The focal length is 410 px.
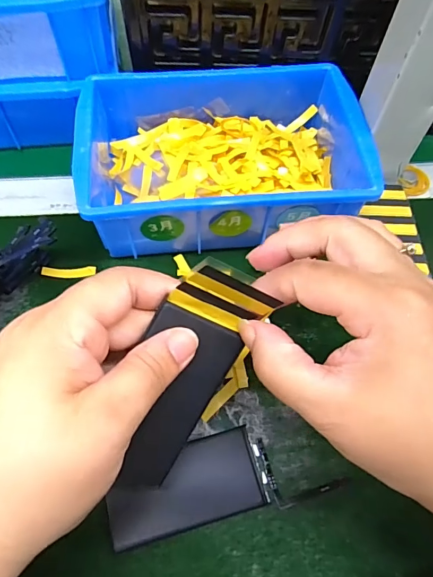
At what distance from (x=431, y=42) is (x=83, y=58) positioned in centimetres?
23.0

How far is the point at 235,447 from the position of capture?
0.24m

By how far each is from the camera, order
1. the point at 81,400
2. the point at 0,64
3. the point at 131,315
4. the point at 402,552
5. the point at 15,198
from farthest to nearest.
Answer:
the point at 15,198 → the point at 0,64 → the point at 402,552 → the point at 131,315 → the point at 81,400

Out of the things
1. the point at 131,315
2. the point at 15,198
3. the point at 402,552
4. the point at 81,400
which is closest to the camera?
the point at 81,400

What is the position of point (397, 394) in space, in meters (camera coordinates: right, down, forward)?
(0.061, 0.036, 0.138)

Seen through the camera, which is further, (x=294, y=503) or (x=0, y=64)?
(x=0, y=64)

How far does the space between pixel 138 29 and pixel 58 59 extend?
61 mm

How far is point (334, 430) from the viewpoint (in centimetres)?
14.9

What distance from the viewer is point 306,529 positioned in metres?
0.22

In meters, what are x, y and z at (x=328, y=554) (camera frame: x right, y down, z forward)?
(0.059, 0.141, 0.215)

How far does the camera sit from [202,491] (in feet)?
0.74

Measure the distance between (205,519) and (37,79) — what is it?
320mm

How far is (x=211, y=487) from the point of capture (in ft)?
0.75

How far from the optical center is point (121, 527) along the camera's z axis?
0.21 meters

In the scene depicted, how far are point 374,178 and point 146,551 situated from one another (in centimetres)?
25.5

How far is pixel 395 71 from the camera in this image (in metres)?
0.25

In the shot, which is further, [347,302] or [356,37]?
[356,37]

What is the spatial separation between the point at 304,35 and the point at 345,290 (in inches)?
9.46

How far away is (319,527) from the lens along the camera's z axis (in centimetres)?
22.1

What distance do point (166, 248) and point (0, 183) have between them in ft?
0.52

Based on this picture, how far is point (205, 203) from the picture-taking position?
10.05 inches

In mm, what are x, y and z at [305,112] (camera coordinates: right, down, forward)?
(76, -150, 345)

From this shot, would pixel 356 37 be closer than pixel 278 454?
No
